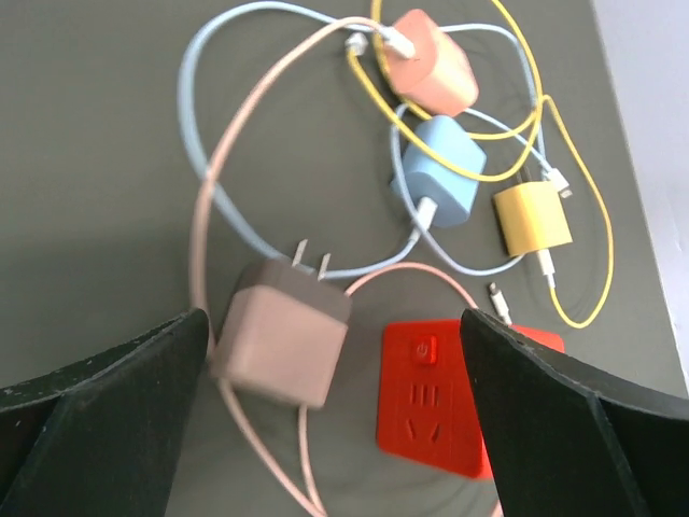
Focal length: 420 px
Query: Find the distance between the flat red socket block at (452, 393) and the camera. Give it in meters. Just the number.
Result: 0.165
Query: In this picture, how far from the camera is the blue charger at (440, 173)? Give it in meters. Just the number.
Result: 0.210
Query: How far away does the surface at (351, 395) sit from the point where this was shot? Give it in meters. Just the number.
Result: 0.189
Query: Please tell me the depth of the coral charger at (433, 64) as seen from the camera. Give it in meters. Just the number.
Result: 0.204
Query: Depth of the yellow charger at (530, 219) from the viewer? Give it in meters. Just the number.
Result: 0.258
